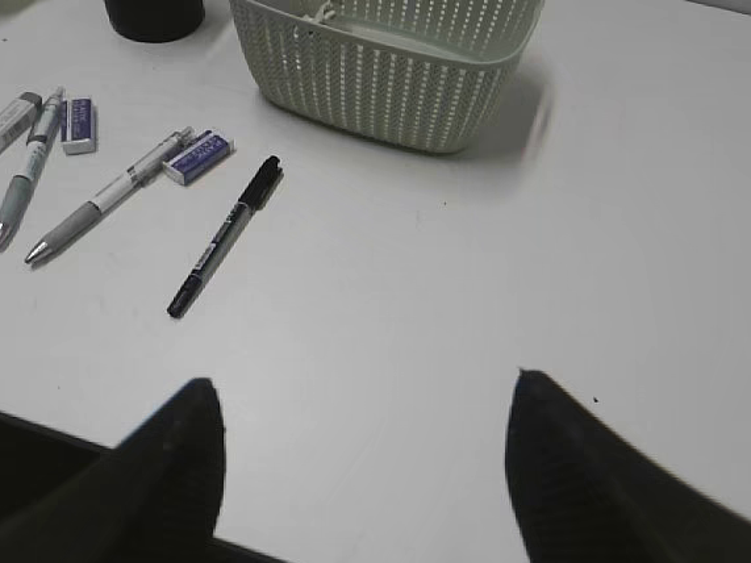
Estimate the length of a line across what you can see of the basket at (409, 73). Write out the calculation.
True span: about 17.9 cm
Edges: (254, 76), (508, 76)
Apparent span = 508 - 254 = 254 px
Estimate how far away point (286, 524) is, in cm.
31.4
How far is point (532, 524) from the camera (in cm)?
10.8
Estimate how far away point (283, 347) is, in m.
0.367
